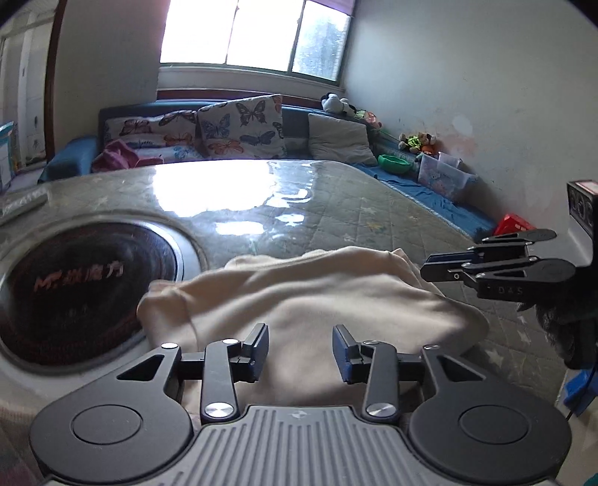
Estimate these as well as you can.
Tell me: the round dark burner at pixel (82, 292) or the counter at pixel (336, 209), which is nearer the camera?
The round dark burner is closer.

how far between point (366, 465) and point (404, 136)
Just about 100.1 inches.

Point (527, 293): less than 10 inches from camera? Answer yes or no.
Yes

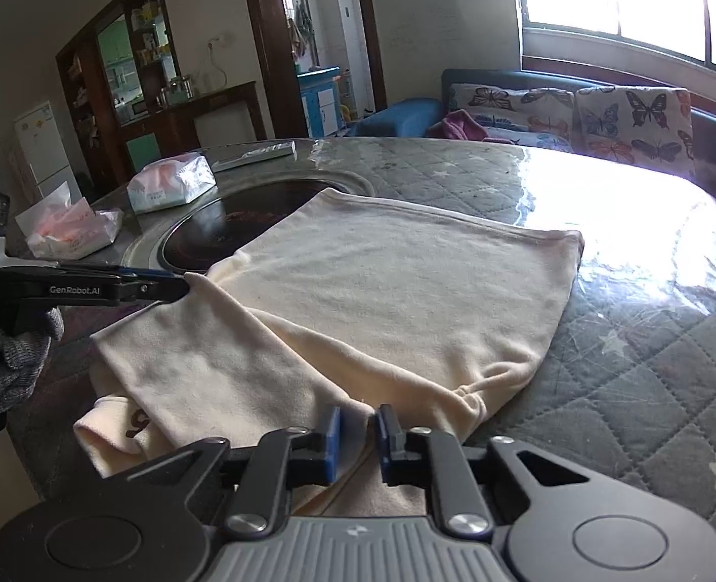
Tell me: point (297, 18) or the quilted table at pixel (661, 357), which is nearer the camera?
The quilted table at pixel (661, 357) is closer.

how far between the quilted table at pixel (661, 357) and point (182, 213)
Just about 21.9 inches.

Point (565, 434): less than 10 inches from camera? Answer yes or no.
Yes

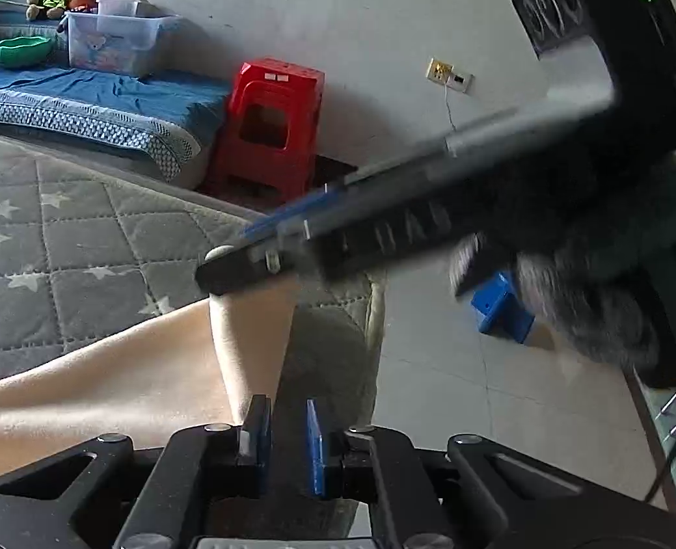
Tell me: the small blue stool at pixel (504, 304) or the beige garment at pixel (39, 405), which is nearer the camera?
The beige garment is closer.

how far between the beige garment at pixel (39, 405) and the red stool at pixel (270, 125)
Just about 64.5 inches.

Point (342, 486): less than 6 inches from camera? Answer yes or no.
Yes

